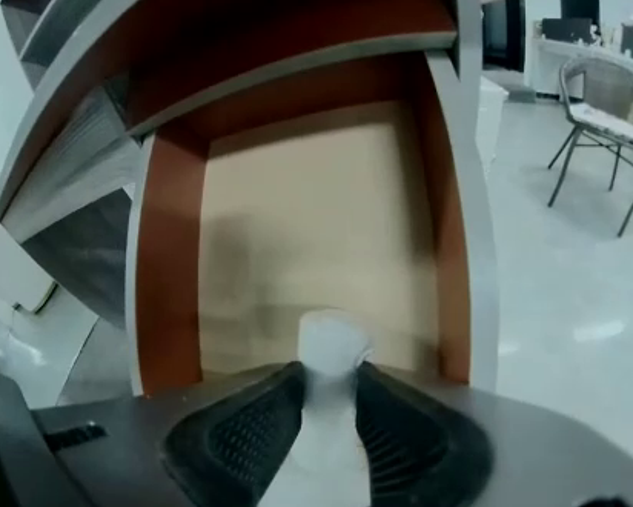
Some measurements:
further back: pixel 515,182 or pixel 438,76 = pixel 515,182
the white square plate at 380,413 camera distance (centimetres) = no white square plate visible
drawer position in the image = 295,218
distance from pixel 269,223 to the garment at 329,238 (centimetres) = no garment visible
